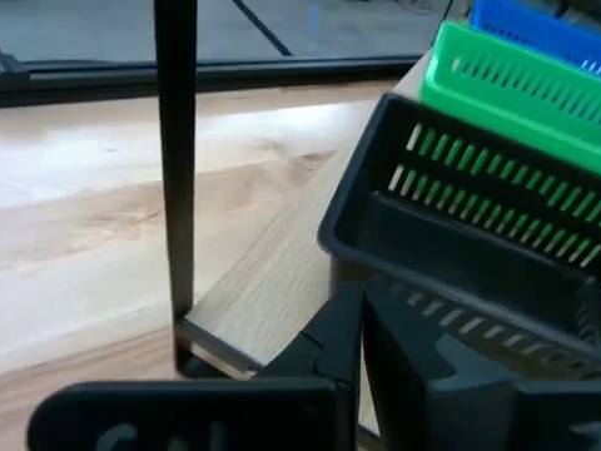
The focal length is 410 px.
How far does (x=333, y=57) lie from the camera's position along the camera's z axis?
426 mm

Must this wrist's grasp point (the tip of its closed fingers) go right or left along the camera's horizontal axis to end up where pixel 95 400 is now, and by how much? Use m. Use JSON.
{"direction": "left", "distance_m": 0.034}

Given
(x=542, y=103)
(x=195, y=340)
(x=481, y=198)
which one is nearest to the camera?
(x=195, y=340)

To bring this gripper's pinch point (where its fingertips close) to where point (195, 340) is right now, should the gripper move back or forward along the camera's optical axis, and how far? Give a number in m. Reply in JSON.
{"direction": "forward", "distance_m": 0.056}

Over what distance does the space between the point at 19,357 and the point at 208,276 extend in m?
0.09

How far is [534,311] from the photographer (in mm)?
226

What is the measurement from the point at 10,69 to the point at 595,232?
0.39 metres

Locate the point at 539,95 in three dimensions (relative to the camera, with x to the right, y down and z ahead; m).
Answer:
(0.181, -0.098, 0.297)

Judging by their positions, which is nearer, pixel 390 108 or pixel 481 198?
pixel 390 108

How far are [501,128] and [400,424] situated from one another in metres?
0.19

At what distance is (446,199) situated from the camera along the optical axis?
0.846 feet

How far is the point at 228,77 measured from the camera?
36.7 cm

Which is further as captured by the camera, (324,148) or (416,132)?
(324,148)

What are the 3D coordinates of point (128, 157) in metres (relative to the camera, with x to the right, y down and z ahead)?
(-0.113, -0.045, 0.274)

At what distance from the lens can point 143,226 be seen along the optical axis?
9.36 inches

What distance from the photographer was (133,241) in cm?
23.0

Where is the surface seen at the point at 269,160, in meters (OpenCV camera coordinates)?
(-0.023, -0.048, 0.307)

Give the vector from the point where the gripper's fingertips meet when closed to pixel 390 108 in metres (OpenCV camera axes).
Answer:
(0.034, -0.086, 0.116)

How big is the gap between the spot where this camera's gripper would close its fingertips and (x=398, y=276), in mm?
47

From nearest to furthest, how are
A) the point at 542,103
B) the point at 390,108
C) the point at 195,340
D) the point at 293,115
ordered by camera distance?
the point at 195,340
the point at 390,108
the point at 542,103
the point at 293,115

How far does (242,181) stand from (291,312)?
13.3 centimetres

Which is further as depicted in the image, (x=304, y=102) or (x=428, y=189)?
(x=304, y=102)

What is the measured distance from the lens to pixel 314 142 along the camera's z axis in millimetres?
336

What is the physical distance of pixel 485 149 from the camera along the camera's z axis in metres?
0.22

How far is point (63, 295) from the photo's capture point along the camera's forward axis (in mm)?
200

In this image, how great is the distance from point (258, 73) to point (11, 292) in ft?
0.88

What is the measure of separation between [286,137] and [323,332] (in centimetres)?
27.4
